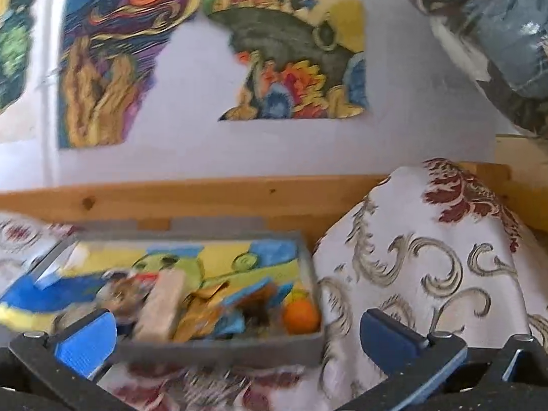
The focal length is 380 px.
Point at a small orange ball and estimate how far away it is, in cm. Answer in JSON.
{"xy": [301, 318], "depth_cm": 33.2}
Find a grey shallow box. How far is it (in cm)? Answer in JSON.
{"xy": [219, 349], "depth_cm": 31.7}
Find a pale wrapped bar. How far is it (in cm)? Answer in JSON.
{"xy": [161, 311], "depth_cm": 37.0}
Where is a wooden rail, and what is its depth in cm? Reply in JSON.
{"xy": [214, 196], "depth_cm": 55.1}
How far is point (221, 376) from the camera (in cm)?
31.3
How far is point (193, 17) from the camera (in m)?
0.564
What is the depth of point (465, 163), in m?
0.536
